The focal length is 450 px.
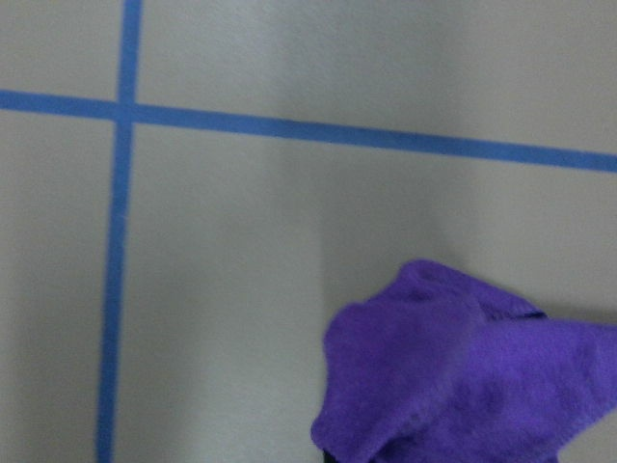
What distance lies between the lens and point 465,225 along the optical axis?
0.25m

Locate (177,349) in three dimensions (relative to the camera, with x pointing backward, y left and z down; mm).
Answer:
(-241, 71, 65)

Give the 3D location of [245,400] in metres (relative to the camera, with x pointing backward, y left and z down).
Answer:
(-0.243, 0.035, 0.093)

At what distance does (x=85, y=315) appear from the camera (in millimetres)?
238

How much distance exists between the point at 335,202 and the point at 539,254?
0.12 metres

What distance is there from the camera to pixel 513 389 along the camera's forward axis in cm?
23.7

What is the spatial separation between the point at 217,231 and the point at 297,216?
0.04m

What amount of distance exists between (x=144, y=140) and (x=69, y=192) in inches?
1.88

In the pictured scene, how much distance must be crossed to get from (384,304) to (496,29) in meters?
0.16

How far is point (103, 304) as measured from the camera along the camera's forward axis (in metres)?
0.24

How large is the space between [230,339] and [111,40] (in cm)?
17.0

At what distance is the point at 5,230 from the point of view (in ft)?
0.77

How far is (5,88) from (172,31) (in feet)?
0.30

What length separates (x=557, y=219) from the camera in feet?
0.81

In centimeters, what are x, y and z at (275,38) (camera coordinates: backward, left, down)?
(-23.7, 1.8, -10.2)

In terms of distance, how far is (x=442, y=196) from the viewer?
245 mm

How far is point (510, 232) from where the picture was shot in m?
0.25

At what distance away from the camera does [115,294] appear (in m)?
0.24
